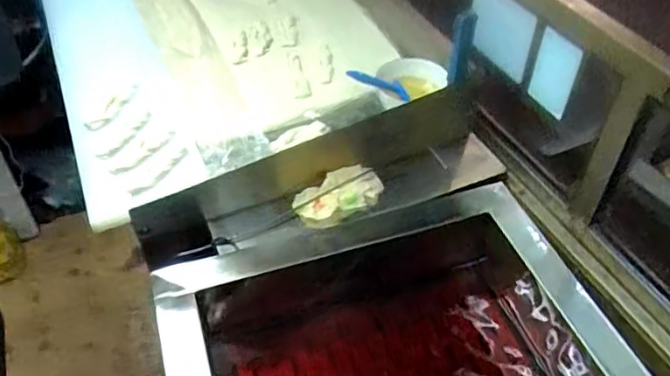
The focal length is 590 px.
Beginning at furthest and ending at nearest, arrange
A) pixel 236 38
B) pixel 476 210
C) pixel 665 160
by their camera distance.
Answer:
pixel 236 38
pixel 476 210
pixel 665 160

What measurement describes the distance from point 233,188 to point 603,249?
1.768 feet

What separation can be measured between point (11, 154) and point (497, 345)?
69.10 inches

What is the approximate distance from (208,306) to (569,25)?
2.003 feet

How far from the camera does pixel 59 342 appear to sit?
1.653 m

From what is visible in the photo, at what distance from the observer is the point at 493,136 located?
975 millimetres

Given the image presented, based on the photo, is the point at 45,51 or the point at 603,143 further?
the point at 45,51

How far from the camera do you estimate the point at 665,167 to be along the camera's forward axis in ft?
2.482

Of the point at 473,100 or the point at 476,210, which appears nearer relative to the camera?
the point at 476,210

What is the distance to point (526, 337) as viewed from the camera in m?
0.843

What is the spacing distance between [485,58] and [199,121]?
0.471 metres

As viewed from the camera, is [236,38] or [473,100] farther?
[236,38]

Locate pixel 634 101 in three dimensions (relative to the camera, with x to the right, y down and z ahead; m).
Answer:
(0.371, -0.107, 0.734)

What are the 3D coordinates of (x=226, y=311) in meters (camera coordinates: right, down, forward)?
(-0.144, 0.165, 0.790)

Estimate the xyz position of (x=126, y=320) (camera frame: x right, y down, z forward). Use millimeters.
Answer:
(-582, 370, 1655)

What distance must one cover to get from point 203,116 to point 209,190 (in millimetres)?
202

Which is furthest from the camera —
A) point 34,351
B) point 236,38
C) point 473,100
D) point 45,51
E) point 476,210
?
point 34,351

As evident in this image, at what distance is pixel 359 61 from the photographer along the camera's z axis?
120.0cm

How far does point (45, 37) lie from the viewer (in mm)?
1276

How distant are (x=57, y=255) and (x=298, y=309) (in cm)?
132.8

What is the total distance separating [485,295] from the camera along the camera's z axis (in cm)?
92.5

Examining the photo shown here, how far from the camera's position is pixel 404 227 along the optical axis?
0.833 metres

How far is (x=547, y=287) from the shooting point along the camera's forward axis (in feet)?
2.813
